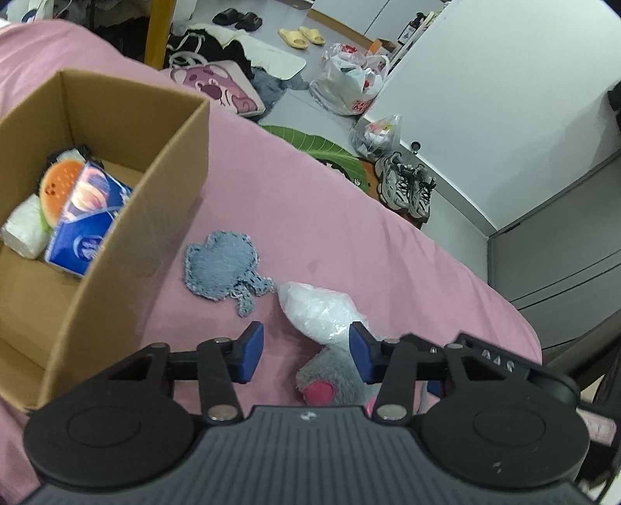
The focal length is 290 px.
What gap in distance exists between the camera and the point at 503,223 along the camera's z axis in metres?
1.217

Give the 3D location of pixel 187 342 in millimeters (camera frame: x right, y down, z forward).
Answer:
(-84, 58, 184)

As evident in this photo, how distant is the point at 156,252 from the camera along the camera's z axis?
0.158 m

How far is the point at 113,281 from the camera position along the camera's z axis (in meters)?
0.108

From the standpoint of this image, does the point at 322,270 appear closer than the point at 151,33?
Yes

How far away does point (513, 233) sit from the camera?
1152 mm

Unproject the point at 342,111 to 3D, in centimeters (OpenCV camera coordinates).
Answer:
(15.1, -63.1, 111.6)

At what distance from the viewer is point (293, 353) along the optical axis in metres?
0.213

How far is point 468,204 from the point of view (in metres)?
1.219

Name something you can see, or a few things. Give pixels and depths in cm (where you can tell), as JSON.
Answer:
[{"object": "paw", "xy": [330, 378], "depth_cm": 16.8}, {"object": "orange burger-shaped plush", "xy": [58, 190]}, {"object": "open brown cardboard box", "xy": [148, 241], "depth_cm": 13.7}, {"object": "white soft roll", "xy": [23, 229]}, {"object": "blue tissue pack", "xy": [85, 229], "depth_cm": 14.0}]

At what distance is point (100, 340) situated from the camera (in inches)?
4.05

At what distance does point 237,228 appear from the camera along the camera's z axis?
236 mm

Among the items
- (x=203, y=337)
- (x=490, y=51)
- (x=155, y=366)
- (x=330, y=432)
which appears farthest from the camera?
(x=490, y=51)

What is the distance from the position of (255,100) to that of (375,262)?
0.838m

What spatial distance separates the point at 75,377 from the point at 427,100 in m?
1.282

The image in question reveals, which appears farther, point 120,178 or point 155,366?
point 120,178

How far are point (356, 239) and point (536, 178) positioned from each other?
1.241m

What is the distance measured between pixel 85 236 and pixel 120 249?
0.065 m
